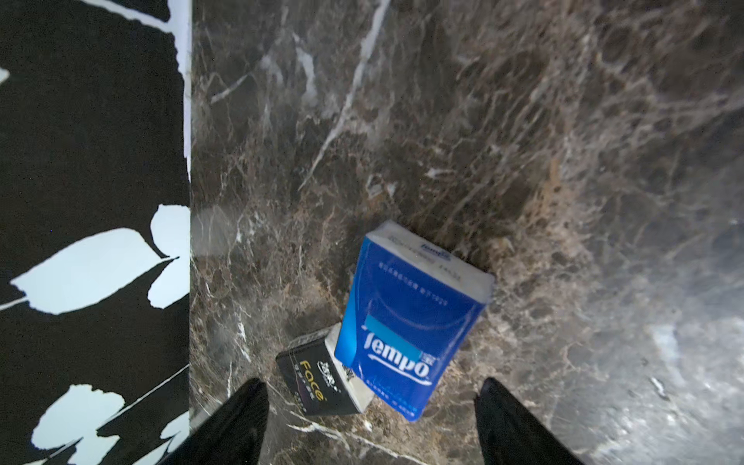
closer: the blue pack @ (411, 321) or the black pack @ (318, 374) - The blue pack
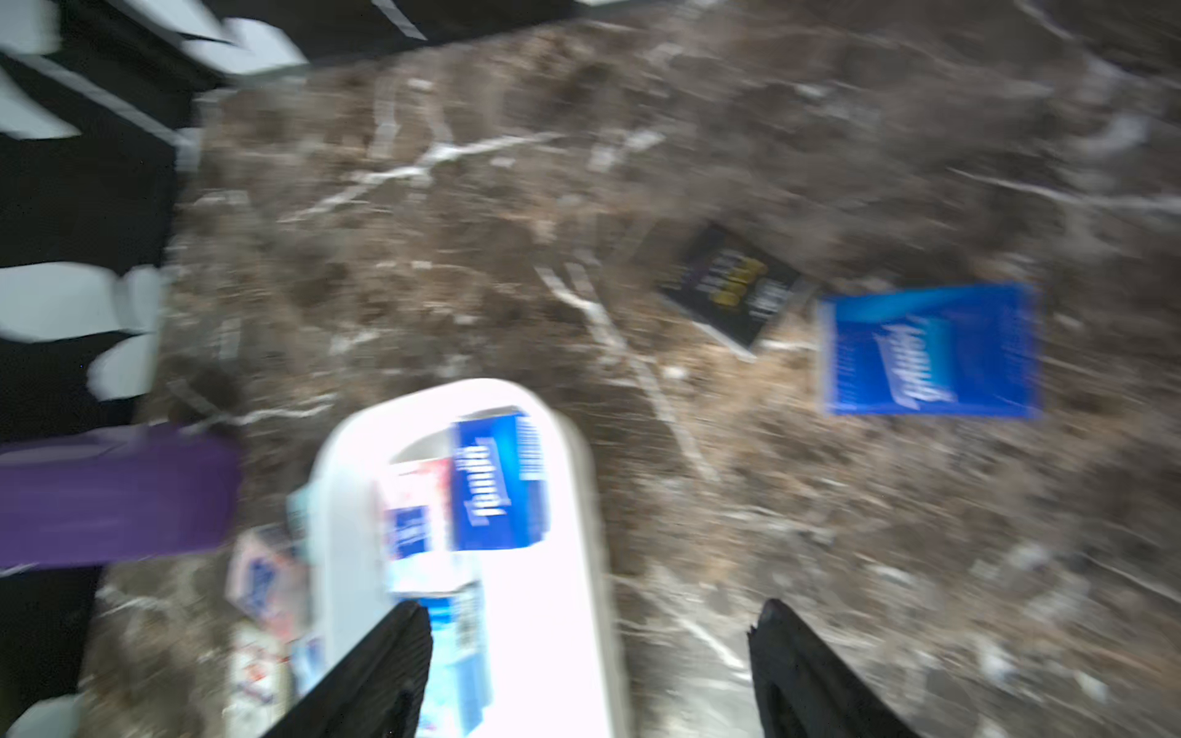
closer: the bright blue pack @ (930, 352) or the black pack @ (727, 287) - The bright blue pack
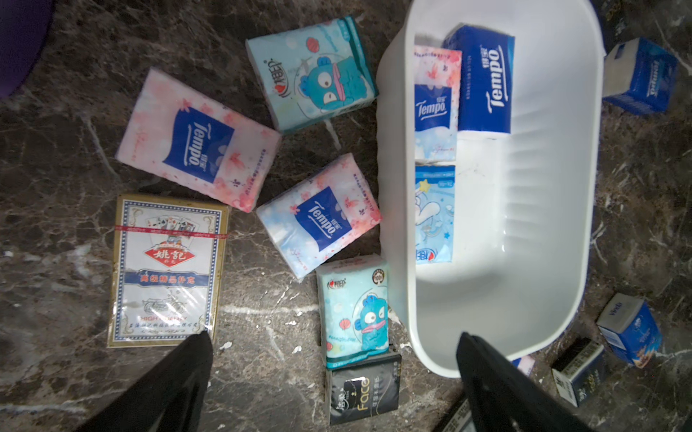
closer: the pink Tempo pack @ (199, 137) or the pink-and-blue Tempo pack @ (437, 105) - The pink Tempo pack
